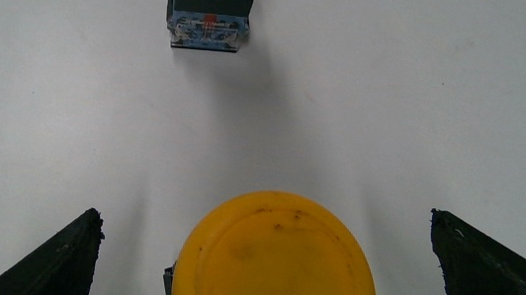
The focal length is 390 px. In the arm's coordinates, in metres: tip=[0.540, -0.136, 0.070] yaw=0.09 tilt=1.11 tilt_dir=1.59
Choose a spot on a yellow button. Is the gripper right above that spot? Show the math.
Yellow button: pixel (275, 280)
Spot straight below the gripper: (258, 222)
Offset right in the picture ≈ -0.004 m
Offset up in the picture ≈ -0.020 m
Picture right, in the arm's axes = (cos(yaw), sin(yaw)) = (cos(0.09), sin(0.09)) = (0.996, 0.090)
Picture up, in the arm's axes = (-sin(yaw), cos(yaw)) = (-0.090, 0.996)
Move = offset right · picture right + offset up · picture up = -0.004 · (0.996, 0.090) + (-0.020) · (-0.090, 0.996) = (-0.002, -0.020) m
New position = tip + move = (0.540, -0.136) + (-0.002, -0.020) = (0.538, -0.156) m
Distance to move = √((-0.002)² + (-0.020)²) = 0.02010 m
Lined up (within 0.02 m)? 0.02010 ≥ 0.02, so no
